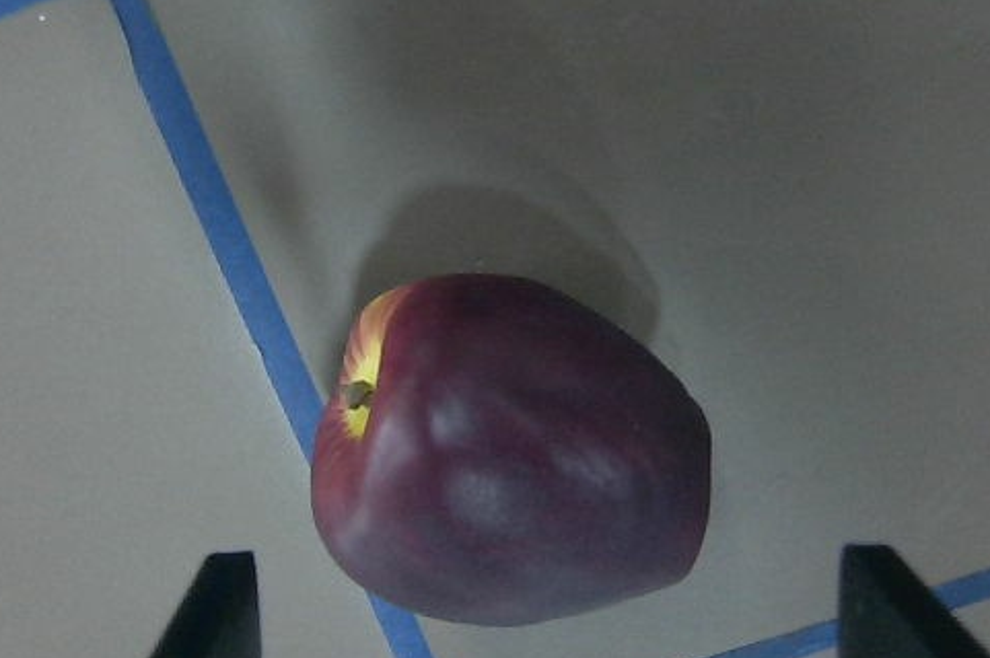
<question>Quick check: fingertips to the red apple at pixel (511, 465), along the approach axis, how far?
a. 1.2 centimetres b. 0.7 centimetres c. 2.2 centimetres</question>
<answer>c.</answer>
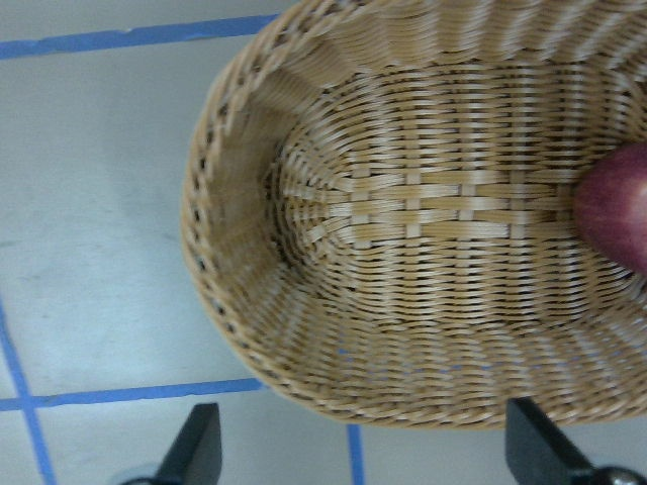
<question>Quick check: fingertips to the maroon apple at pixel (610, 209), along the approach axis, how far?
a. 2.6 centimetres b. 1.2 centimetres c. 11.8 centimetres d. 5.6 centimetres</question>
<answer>c.</answer>
